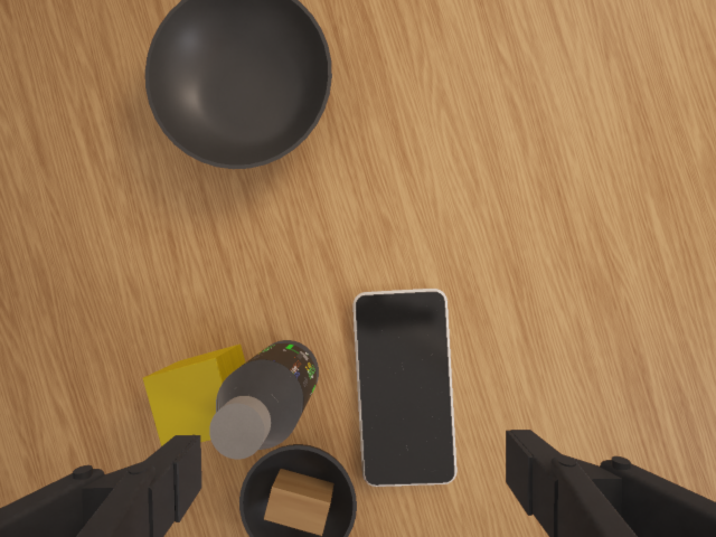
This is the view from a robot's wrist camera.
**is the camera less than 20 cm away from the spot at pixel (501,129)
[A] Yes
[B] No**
[B] No

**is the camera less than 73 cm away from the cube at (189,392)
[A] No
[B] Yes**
[B] Yes

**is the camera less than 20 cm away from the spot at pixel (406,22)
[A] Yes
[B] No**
[B] No

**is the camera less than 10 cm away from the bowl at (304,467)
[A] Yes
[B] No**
[B] No

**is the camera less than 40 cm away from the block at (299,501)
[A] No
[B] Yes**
[B] Yes

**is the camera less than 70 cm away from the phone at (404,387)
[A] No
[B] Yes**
[B] Yes

